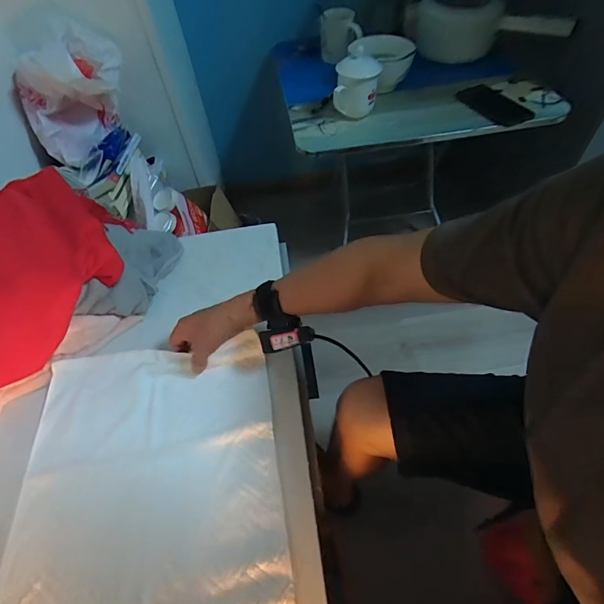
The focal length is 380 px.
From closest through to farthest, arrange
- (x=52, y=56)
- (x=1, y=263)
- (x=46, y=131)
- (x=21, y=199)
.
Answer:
(x=1, y=263) < (x=21, y=199) < (x=52, y=56) < (x=46, y=131)

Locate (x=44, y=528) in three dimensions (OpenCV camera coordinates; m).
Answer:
(-0.310, 0.273, 0.458)

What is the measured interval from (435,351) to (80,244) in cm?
88.6

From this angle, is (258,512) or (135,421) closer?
(258,512)

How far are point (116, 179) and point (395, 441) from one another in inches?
28.69

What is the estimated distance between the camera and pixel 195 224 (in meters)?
0.87

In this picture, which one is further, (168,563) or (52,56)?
(52,56)

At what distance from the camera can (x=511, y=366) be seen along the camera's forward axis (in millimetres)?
1001

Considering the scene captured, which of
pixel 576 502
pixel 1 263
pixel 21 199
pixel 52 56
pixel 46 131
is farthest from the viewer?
pixel 46 131

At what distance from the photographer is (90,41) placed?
75.0cm

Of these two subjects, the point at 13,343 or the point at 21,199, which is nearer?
the point at 13,343

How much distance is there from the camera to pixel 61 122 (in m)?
0.77

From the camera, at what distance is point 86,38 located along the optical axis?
2.445 ft

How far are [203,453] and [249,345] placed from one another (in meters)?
0.16

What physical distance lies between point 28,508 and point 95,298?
0.934ft

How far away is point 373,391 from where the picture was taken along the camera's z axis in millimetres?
518

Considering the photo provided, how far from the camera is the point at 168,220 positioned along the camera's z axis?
2.594 feet

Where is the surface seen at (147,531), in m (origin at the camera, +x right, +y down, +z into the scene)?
(-0.184, 0.273, 0.452)

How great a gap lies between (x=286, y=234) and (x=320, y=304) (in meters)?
0.90

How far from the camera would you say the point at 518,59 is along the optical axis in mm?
897

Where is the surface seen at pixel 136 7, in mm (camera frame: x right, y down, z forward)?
(-332, -589, 759)

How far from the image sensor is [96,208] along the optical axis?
25.50 inches

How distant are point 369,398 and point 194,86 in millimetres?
1042
